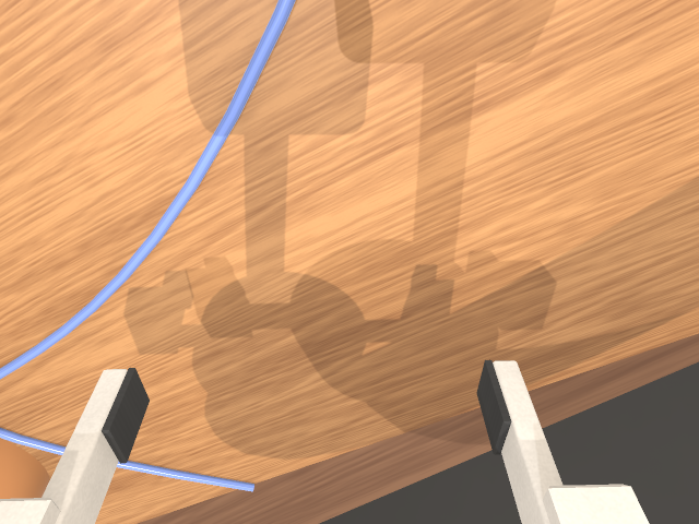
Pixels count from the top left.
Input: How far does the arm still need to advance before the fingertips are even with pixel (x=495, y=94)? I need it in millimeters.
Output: Approx. 78 millimeters.
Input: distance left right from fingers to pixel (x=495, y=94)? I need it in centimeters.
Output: My estimate is 6 centimeters to the right.
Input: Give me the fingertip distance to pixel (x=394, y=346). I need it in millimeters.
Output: That's about 105 millimeters.
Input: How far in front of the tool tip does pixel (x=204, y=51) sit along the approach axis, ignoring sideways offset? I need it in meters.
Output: About 0.08 meters along the axis.
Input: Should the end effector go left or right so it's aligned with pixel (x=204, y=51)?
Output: Left, judging by the image.
